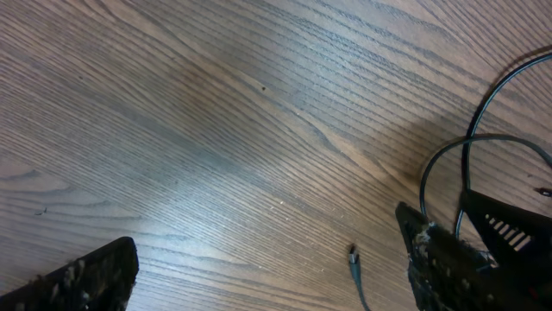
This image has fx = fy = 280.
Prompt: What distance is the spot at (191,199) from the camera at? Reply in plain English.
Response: The spot at (191,199) sits about 263 millimetres away.

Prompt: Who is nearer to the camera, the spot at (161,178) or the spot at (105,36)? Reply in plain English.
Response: Pretty sure it's the spot at (105,36).

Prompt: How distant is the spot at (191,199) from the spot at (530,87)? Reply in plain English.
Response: Approximately 330 millimetres.

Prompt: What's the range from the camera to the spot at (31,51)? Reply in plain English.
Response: The camera is 209 millimetres from the spot at (31,51).

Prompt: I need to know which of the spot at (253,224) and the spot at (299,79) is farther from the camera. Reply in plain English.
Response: My answer is the spot at (253,224).

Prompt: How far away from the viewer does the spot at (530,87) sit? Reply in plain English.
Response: Estimated at 255 millimetres.

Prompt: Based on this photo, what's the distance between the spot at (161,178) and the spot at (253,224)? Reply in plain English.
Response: It comes to 97 millimetres.

